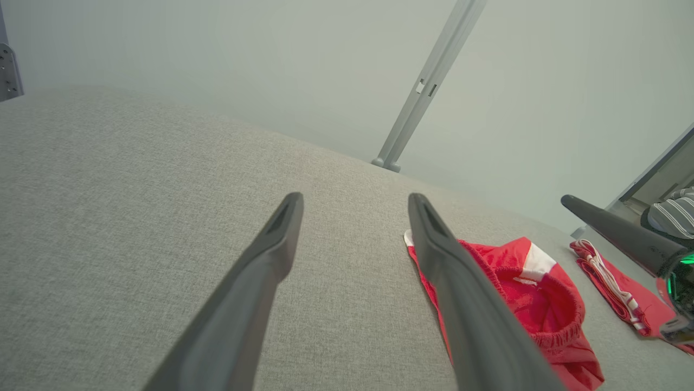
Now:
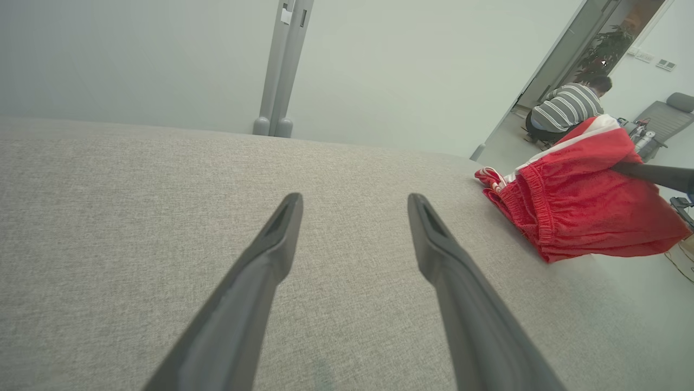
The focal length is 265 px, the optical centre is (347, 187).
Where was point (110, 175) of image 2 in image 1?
[319, 173]
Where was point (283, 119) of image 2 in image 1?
[394, 163]
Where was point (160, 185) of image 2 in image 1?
[345, 186]
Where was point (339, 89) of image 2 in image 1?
[447, 148]
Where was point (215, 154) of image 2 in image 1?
[369, 176]
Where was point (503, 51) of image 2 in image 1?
[617, 139]
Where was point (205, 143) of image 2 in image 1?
[361, 168]
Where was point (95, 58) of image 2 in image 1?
[285, 99]
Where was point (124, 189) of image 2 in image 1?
[328, 183]
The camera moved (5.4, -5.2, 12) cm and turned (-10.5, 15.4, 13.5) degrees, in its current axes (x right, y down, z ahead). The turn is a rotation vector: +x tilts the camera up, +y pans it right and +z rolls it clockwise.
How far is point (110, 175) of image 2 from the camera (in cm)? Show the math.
Same point in image 1: (319, 173)
Lens distortion: too large to triangulate
Depth by eye: about 21.2 cm
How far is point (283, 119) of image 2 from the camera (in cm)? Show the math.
Same point in image 1: (394, 163)
Lens distortion: small
Without the rotation = (394, 163) rotated by (10.5, -15.4, -13.5) degrees = (310, 111)
Parallax in x = 310 - 283 = 27 px
Pixels from centre = 310 - 347 = -37 px
Depth = (focal length * move right - pixels from centre * move ahead) / parallax = (265 * 5.4 - (-37) * 12) / 27 = (1431 - (-444)) / 27 = 1875 / 27 = 69.4 cm
